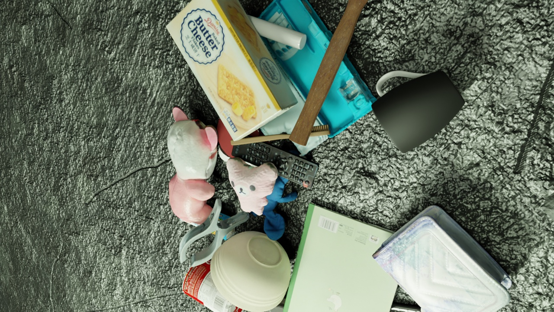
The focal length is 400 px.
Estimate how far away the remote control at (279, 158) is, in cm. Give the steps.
Edge pixels: (234, 145), (314, 179)
Real span across the line of sight: about 14.4 cm
Span in the image = sqrt((314 - 234)^2 + (179 - 145)^2) = 87 px
Depth = focal length * real span / span in the image = 400 * 14.4 / 87 = 66.2 cm
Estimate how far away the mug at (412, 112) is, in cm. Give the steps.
Edge pixels: (380, 125), (450, 79)
Real span across the line of sight: about 11.5 cm
Span in the image = sqrt((450 - 380)^2 + (125 - 79)^2) = 84 px
Depth = focal length * real span / span in the image = 400 * 11.5 / 84 = 54.8 cm
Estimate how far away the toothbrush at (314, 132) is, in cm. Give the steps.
Edge pixels: (230, 143), (328, 129)
Real span across the line of sight: about 15.7 cm
Span in the image = sqrt((328 - 230)^2 + (143 - 129)^2) = 99 px
Depth = focal length * real span / span in the image = 400 * 15.7 / 99 = 63.4 cm
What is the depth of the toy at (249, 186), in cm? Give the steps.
Edge pixels: (243, 160), (243, 211)
Real span across the line of sight: about 8.4 cm
Span in the image = 211 - 160 = 51 px
Depth = focal length * real span / span in the image = 400 * 8.4 / 51 = 65.9 cm
